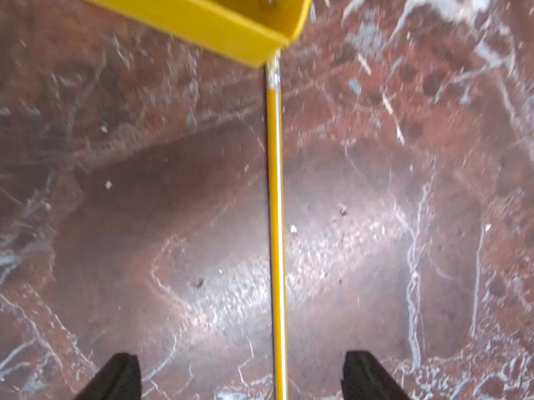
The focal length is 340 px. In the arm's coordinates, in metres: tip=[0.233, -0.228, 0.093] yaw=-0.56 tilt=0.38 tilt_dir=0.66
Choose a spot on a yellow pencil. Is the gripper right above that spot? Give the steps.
Yellow pencil: at (274, 111)
Going straight down, the gripper lands at: (219, 263)
Offset right in the image ≈ 0.029 m
Offset up in the image ≈ 0.075 m
Image right, in the arm's axes = (cos(yaw), sin(yaw)) = (cos(-0.56), sin(-0.56)) = (0.847, -0.531)
Image up, in the arm's axes = (-sin(yaw), cos(yaw)) = (0.531, 0.847)
Move = offset right · image right + offset up · image up = 0.029 · (0.847, -0.531) + 0.075 · (0.531, 0.847) = (0.064, 0.048) m
New position = tip + move = (0.233, -0.228) + (0.064, 0.048) = (0.297, -0.180) m
Distance to move = √(0.064² + 0.048²) = 0.080 m
Lined up (within 0.02 m)? 0.080 ≥ 0.02, so no
